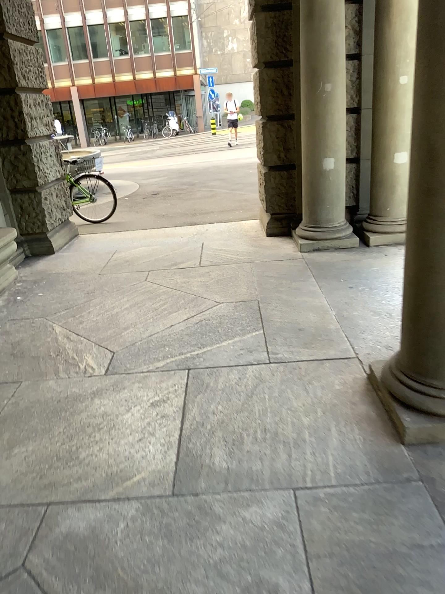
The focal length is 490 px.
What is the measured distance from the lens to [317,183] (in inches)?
191

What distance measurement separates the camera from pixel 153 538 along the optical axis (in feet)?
5.86

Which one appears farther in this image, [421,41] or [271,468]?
[271,468]

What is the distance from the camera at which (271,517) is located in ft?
6.00

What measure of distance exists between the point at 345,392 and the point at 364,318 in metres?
0.92

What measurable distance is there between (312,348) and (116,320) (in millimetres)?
1503

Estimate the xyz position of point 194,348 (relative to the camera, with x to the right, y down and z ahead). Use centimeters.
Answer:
(-17, 37, 316)

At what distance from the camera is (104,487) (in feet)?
6.74

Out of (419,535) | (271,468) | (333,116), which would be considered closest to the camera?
(419,535)

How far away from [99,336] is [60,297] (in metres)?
1.02

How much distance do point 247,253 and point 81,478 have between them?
3.16 m

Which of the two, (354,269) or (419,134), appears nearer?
(419,134)

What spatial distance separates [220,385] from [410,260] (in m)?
1.22

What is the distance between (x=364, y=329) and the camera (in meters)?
3.17

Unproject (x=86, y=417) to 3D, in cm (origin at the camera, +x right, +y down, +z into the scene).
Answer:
(-69, 65, 252)

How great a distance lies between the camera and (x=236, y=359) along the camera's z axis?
9.77ft

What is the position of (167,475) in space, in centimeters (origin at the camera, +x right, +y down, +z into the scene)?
(-23, 78, 208)

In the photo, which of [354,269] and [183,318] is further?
[354,269]

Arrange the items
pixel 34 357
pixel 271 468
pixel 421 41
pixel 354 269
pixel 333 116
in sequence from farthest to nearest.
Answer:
pixel 333 116 > pixel 354 269 > pixel 34 357 > pixel 271 468 > pixel 421 41

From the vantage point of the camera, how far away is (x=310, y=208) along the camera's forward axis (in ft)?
16.4

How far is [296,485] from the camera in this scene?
6.48 feet

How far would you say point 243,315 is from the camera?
3553mm

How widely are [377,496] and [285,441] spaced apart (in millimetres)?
476
